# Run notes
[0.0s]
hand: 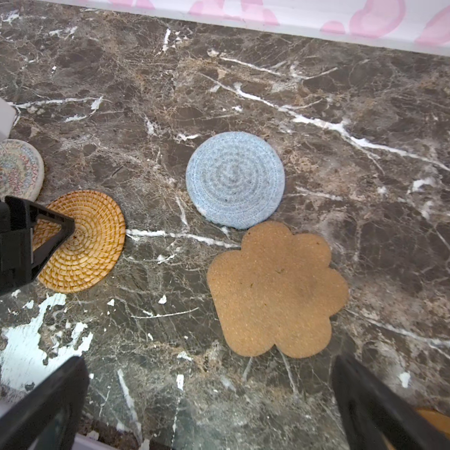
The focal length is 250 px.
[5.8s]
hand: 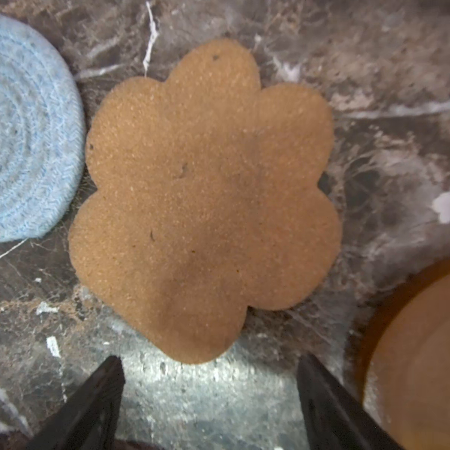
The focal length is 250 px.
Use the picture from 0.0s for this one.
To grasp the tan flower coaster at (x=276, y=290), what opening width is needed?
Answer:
about 11.7 centimeters
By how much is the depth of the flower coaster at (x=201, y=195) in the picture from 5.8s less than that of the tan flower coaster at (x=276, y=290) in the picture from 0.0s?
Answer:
12.7 centimeters
